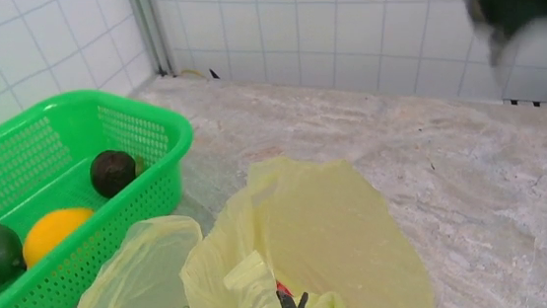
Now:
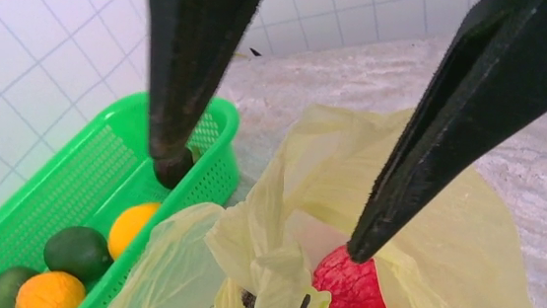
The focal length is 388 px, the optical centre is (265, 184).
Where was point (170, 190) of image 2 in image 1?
[107, 198]
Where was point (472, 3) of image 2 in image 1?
[421, 74]
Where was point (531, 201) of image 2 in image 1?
[457, 261]
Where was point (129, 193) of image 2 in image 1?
[56, 195]
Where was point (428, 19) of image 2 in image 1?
[381, 78]
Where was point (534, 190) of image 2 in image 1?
[460, 250]
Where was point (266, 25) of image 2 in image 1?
[230, 51]
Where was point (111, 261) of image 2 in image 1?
[24, 266]
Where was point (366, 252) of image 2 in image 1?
on the gripper
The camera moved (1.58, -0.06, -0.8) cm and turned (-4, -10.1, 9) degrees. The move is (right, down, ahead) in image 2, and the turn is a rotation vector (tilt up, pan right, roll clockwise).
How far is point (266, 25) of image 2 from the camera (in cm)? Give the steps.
Same point in image 1: (230, 51)
Lens distortion: small
Corrected for the turn = (230, 51) rotated by (4, 10.1, -9) degrees = (275, 23)
Parallax in x = 275 - 266 = 9 px, too small to triangulate
Depth ≈ 74.7 cm
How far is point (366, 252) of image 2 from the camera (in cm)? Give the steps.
Same point in image 1: it moves with the camera, so can't triangulate
Depth ≈ 8.8 cm
